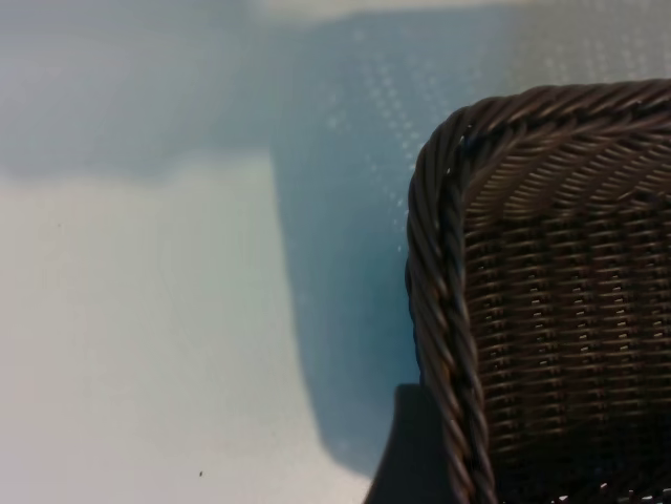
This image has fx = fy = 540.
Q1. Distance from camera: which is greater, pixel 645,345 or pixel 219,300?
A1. pixel 645,345

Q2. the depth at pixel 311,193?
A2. 0.194 m

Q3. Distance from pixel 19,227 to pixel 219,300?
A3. 0.065 m

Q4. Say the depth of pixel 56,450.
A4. 0.169 m

